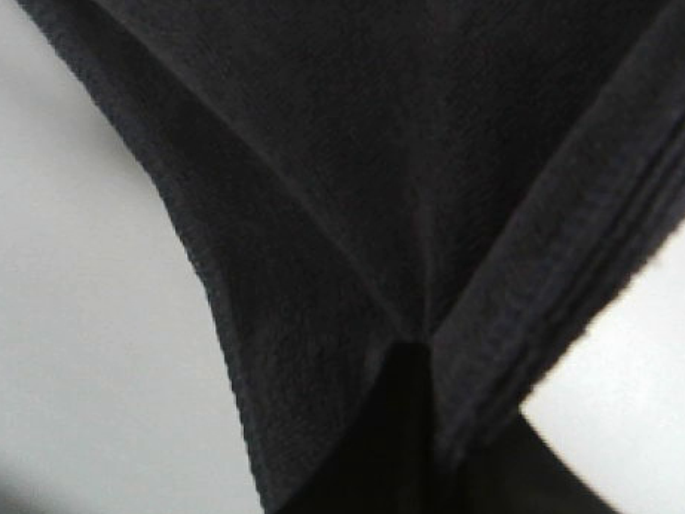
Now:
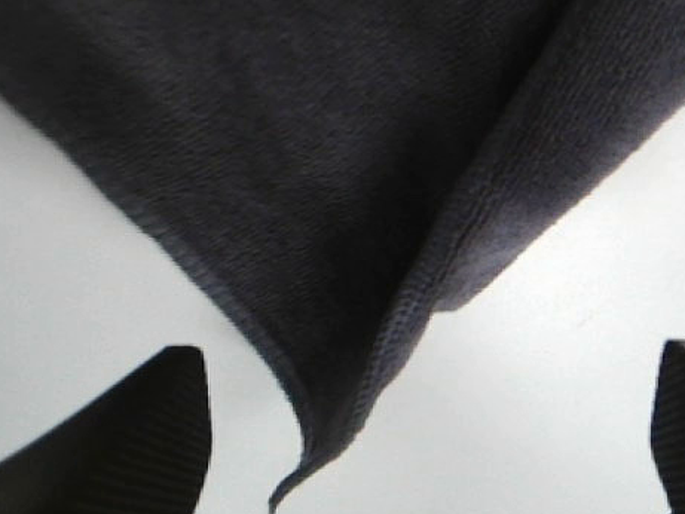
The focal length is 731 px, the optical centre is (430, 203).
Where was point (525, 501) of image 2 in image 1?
out of view
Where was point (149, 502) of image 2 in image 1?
on the gripper
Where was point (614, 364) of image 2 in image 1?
out of view
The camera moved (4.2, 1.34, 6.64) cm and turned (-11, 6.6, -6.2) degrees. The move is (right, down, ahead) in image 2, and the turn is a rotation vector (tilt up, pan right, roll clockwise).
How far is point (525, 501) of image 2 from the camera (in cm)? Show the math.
In image 1: out of view, so can't triangulate
Depth: about 23.4 cm
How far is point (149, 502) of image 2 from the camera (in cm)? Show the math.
In image 1: it moves with the camera, so can't triangulate
Depth: about 9.7 cm
